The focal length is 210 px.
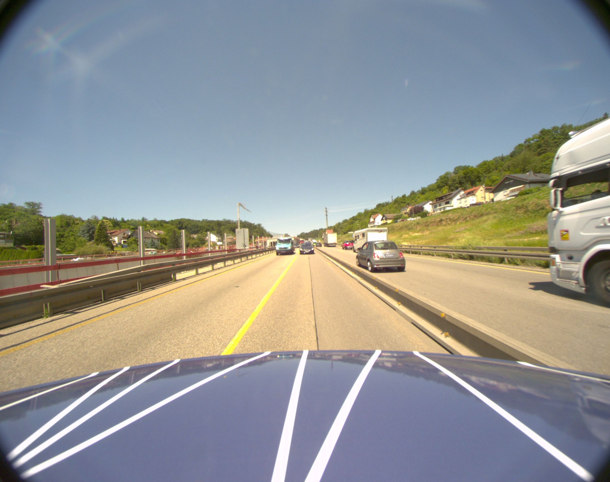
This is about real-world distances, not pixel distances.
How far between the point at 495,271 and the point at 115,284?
14768 millimetres

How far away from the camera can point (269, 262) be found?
17.9 m

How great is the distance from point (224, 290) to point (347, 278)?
5.01 m

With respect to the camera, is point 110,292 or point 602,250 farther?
point 110,292

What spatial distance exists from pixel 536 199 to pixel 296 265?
40.8m

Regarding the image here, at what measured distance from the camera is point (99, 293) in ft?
19.2

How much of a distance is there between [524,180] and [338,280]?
83.1 metres

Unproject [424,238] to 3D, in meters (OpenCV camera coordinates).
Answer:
(23.38, -0.96, 42.46)

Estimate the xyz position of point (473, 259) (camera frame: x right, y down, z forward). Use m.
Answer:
(10.21, 0.98, 13.09)

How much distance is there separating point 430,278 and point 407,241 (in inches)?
1490

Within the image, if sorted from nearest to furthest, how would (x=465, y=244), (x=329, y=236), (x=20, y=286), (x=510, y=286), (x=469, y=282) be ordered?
(x=510, y=286)
(x=469, y=282)
(x=465, y=244)
(x=20, y=286)
(x=329, y=236)

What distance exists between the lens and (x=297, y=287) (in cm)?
775

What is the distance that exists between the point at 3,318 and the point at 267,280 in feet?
22.0

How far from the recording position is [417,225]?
76.6 m

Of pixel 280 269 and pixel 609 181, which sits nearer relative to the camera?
pixel 609 181

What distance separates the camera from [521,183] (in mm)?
63061

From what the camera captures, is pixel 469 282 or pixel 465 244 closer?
pixel 469 282

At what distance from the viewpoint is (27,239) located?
73381 millimetres

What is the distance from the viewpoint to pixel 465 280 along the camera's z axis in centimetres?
794

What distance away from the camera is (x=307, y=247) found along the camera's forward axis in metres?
27.8

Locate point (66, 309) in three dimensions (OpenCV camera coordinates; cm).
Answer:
(-619, 170, 554)

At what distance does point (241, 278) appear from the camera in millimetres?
10337

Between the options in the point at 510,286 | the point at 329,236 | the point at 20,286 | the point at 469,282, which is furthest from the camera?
the point at 329,236
